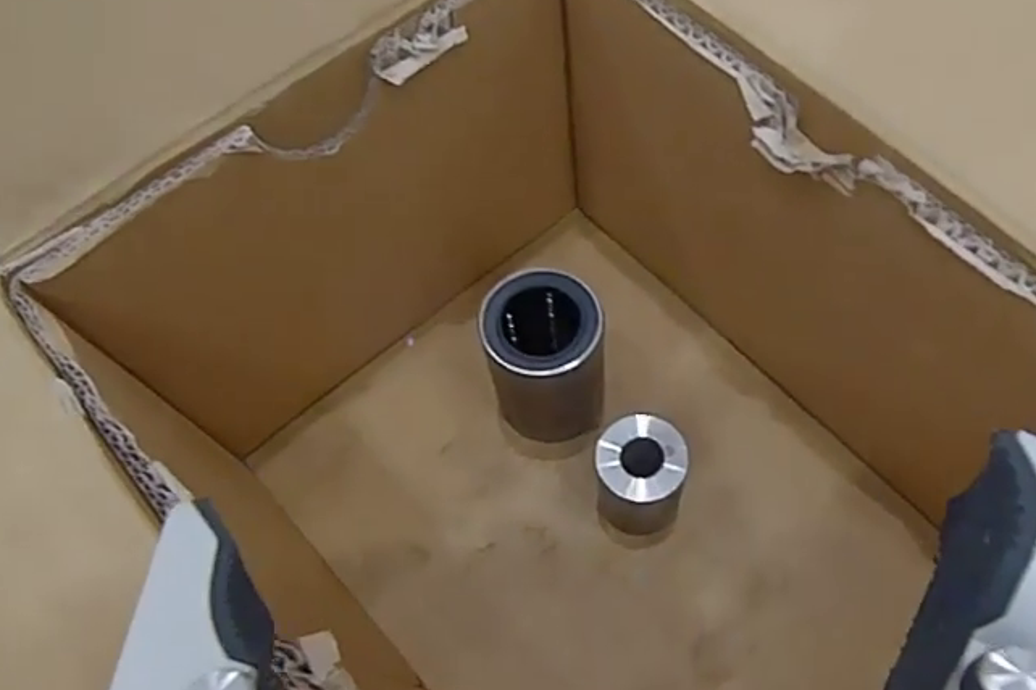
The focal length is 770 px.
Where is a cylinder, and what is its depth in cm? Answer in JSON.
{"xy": [543, 323], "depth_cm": 33.4}
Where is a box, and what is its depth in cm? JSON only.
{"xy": [909, 139], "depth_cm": 23.3}
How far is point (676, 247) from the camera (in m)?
0.366
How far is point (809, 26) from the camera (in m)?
0.247
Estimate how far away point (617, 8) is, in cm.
27.8
